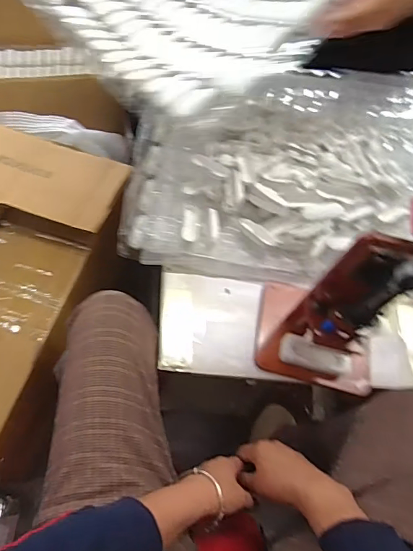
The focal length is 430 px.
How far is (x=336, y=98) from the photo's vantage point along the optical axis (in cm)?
83.9

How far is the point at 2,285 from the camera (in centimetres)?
70.7

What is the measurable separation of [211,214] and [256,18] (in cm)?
30.3

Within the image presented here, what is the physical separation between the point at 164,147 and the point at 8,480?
2.042 ft

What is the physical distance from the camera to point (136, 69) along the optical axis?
0.586 m

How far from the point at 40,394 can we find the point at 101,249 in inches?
10.71

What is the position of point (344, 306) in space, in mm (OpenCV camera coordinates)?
(152, 33, 523)

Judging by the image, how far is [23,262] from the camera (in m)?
0.735

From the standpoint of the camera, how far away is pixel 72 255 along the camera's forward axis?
29.76 inches

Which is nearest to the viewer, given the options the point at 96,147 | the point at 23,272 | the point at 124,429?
the point at 124,429

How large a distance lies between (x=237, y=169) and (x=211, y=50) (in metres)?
0.182

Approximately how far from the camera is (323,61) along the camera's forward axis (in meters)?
1.053

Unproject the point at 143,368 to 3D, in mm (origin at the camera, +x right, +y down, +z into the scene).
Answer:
(-86, 118, 548)

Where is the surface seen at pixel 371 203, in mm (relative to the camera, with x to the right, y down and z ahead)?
(256, -118, 732)

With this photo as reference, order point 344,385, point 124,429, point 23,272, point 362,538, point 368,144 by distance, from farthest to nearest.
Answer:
point 368,144 → point 23,272 → point 344,385 → point 124,429 → point 362,538

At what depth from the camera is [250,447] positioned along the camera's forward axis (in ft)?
1.941

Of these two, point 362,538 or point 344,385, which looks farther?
point 344,385

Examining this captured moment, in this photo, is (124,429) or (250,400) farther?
(250,400)

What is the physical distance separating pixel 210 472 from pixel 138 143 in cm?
52.7

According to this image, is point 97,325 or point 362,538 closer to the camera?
point 362,538

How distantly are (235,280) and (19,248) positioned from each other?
0.397 m

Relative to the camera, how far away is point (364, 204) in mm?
729

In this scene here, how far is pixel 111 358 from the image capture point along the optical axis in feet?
1.722
